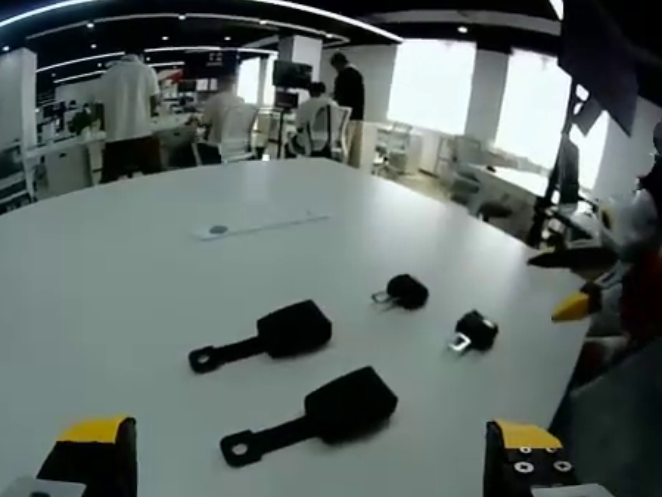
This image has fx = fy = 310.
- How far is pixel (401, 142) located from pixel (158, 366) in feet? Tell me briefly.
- Close to 15.1 ft.
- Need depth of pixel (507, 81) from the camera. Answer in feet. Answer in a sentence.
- That's 11.5 ft.
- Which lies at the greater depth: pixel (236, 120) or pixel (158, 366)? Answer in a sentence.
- It would be pixel (236, 120).
